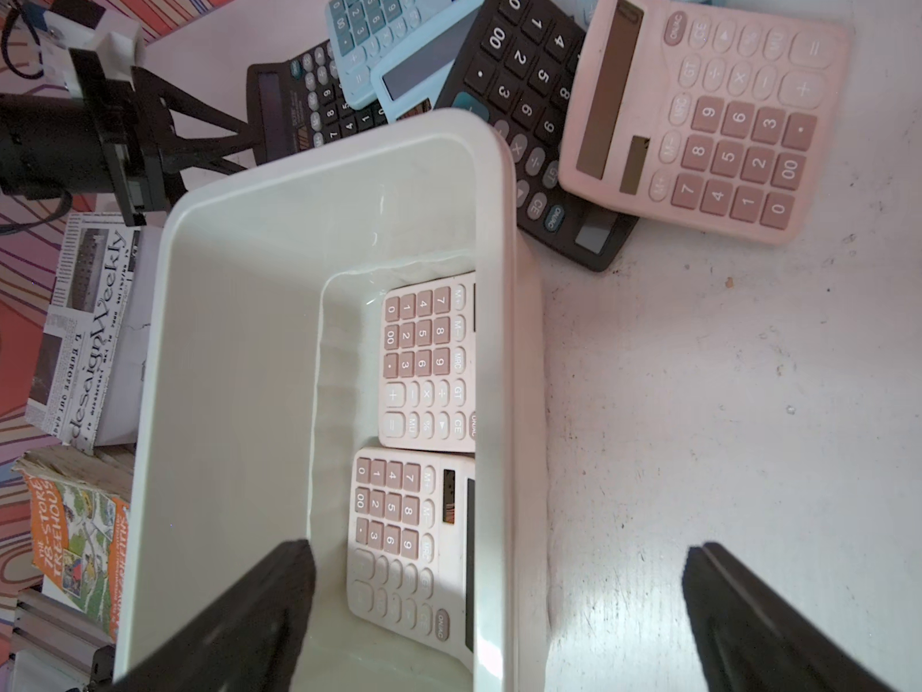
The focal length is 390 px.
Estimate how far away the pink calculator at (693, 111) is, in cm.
22.6
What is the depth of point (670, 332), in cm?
25.3
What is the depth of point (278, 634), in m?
0.09
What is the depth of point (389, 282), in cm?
28.8
